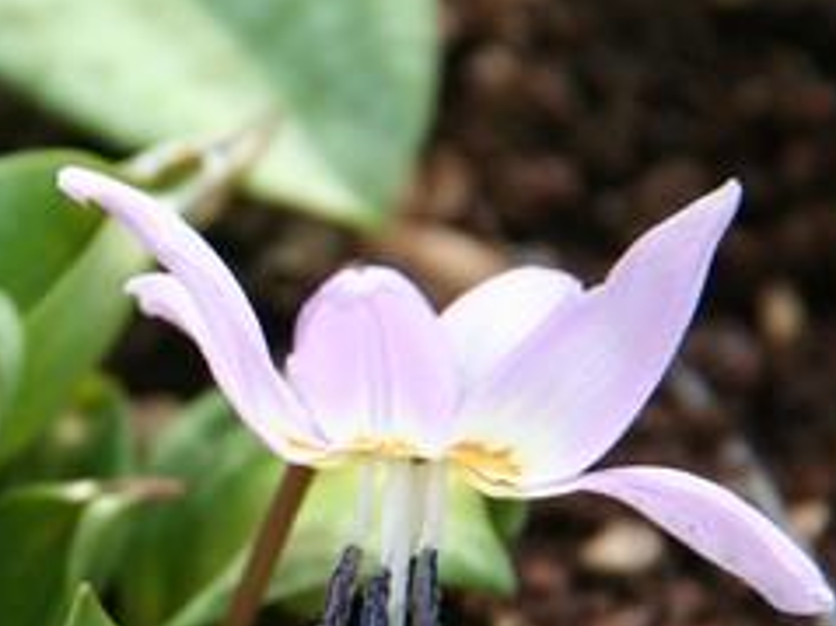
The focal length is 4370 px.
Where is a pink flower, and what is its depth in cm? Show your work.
Location: (459, 407)
Edge pixels: (61, 183), (816, 568)
Size in the image = sqrt((816 - 61)^2 + (568 - 183)^2) = 847 px
Physical size ≈ 5.7 cm
Distance = focal length * physical size / size in the image = 4370 * 5.7 / 847 = 29.4 cm
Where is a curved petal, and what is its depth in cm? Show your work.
Location: (596, 351)
Edge pixels: (505, 456), (739, 190)
Size in the image = sqrt((739 - 505)^2 + (456 - 190)^2) = 354 px
Physical size ≈ 2.4 cm
Distance = focal length * physical size / size in the image = 4370 * 2.4 / 354 = 29.6 cm
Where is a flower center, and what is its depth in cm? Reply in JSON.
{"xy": [390, 578], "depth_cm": 30.1}
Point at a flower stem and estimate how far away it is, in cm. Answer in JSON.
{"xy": [257, 582], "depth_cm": 32.3}
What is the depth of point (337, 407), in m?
0.292
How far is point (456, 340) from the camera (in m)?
0.294
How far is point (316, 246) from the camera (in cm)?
39.5
